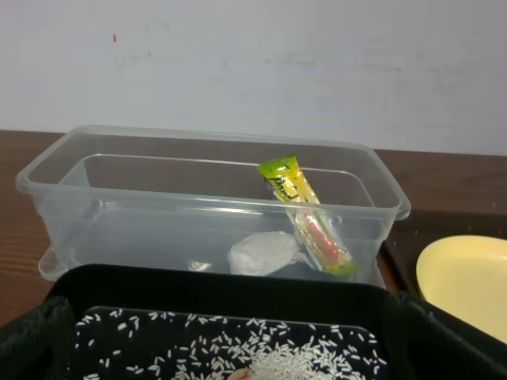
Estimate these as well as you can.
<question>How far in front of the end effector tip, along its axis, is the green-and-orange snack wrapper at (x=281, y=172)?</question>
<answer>The along-axis distance from the fingertips to the green-and-orange snack wrapper at (x=281, y=172) works out to 247 millimetres.</answer>
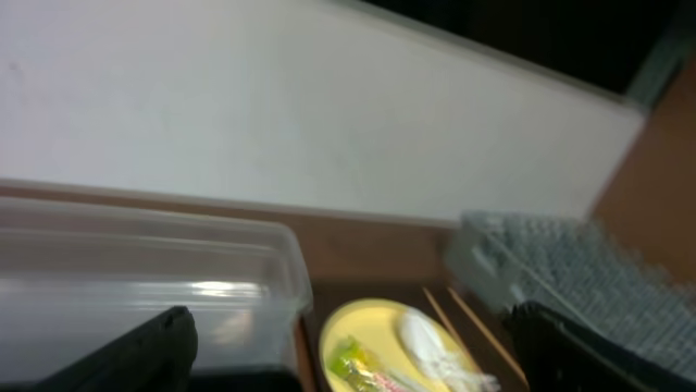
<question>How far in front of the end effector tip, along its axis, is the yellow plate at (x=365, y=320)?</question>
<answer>The along-axis distance from the fingertips to the yellow plate at (x=365, y=320) works out to 266 millimetres.</answer>
